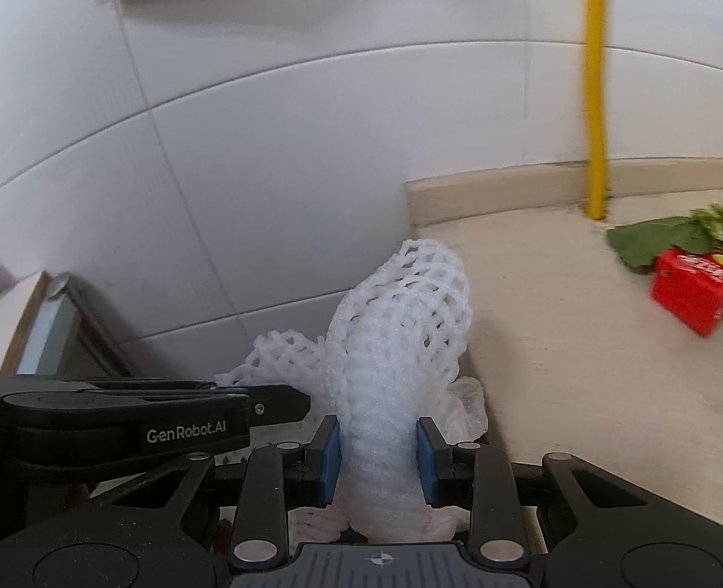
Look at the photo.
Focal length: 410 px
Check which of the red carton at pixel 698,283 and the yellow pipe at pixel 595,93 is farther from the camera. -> The yellow pipe.
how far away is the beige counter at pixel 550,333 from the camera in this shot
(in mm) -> 272 mm.
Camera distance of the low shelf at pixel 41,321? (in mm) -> 327 mm.
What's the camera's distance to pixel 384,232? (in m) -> 0.409 m.
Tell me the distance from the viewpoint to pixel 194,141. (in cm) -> 31.9 cm.
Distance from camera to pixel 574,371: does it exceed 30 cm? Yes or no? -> No.
